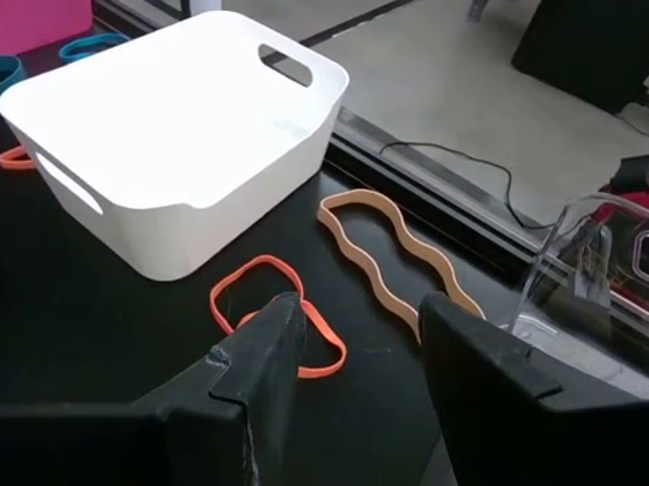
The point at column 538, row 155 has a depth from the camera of 1870 mm.
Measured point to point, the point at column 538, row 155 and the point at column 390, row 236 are 1803 mm apart.
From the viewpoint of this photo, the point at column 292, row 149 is 294 mm away.
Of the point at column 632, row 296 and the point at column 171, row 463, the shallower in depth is the point at column 171, row 463.
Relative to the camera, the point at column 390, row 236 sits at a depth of 334 mm.
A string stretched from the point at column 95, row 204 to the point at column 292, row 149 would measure 125 mm.
